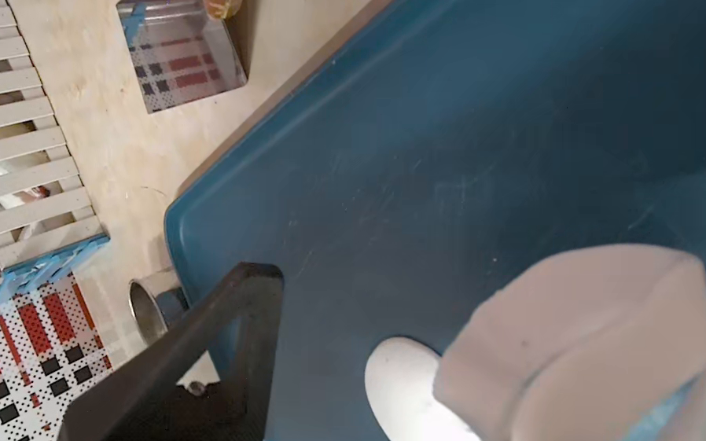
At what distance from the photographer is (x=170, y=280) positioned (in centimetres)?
40.3

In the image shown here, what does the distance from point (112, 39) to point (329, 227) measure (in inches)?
9.76

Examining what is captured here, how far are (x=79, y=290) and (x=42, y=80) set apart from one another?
0.929 feet

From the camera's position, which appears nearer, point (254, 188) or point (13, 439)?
point (254, 188)

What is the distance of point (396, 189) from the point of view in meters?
0.22

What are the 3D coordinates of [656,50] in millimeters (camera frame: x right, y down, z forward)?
(76, -40, 143)

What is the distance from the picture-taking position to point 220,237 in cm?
33.8

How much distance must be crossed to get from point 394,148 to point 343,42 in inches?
1.90

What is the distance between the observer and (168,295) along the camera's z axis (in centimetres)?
39.2

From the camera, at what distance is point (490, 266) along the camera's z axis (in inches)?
7.64

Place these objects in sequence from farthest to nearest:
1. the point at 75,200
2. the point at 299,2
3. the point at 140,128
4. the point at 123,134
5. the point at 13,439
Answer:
the point at 13,439 > the point at 75,200 > the point at 123,134 > the point at 140,128 > the point at 299,2

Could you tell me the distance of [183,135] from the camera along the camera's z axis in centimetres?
34.7

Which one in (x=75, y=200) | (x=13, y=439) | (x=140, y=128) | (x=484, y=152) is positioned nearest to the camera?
(x=484, y=152)

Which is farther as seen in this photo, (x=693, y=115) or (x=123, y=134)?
(x=123, y=134)

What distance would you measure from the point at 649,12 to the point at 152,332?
1.305ft

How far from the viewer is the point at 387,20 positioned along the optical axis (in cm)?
18.9

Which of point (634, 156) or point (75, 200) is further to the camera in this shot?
point (75, 200)

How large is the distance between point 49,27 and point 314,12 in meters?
0.36

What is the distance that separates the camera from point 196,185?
330mm

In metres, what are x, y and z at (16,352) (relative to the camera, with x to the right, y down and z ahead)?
(-0.469, 0.171, 0.686)

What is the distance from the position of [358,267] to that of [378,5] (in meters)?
0.11

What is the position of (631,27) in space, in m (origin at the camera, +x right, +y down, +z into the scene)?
(0.071, -0.046, 0.145)

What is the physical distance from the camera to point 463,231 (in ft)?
0.65
